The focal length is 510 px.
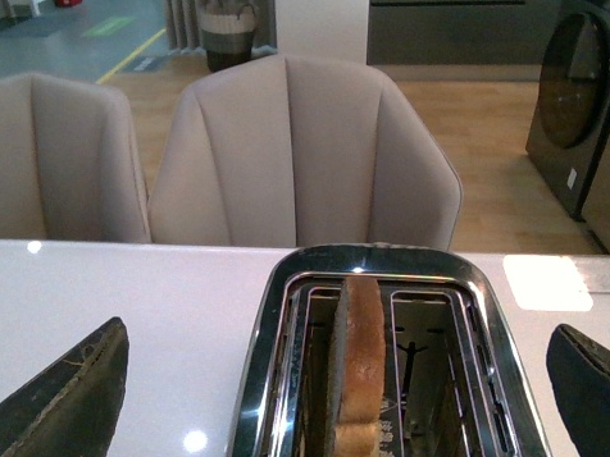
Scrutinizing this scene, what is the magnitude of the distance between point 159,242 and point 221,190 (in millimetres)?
145

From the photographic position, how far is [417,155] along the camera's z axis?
82.4 cm

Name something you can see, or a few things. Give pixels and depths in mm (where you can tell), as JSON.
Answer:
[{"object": "dark washing machine", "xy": [602, 80]}, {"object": "bread", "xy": [355, 379], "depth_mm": 226}, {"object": "chrome-topped toaster", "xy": [378, 264], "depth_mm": 355}]

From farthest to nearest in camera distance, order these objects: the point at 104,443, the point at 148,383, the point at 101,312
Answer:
the point at 101,312
the point at 148,383
the point at 104,443

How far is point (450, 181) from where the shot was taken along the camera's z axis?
2.674ft

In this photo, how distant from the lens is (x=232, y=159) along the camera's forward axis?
33.02 inches

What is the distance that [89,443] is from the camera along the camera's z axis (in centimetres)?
8.2

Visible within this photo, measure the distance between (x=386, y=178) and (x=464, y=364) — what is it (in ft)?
1.952

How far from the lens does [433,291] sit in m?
0.334

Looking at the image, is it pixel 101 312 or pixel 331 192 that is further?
pixel 331 192

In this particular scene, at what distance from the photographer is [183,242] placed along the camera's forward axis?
2.578ft

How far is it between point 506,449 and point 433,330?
0.109 m

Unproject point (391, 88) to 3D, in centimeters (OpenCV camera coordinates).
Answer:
(14.4, -23.3, 85.0)

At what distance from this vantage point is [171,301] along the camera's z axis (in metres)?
0.617

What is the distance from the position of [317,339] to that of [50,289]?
1.439ft

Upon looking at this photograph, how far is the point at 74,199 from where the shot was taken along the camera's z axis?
82.5 cm

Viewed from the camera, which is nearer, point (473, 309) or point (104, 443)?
point (104, 443)

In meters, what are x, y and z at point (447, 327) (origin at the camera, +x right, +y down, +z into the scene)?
(0.093, 0.064, 0.334)
